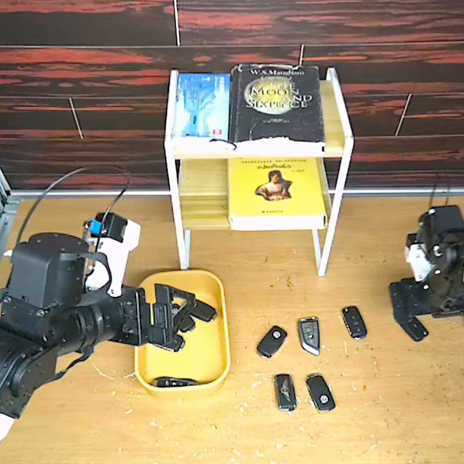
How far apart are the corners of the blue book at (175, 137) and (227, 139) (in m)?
0.08
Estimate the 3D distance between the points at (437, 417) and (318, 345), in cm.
23.3
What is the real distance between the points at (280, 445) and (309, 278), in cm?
34.6
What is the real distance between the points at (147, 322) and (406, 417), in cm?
54.9
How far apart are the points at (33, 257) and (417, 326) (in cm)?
76.2
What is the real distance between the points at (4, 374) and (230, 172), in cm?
65.7
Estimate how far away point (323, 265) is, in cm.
105.9
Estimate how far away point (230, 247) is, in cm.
114.5
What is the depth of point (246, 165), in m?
1.02
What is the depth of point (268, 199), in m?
0.96
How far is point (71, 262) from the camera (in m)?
0.49
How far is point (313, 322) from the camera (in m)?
1.01
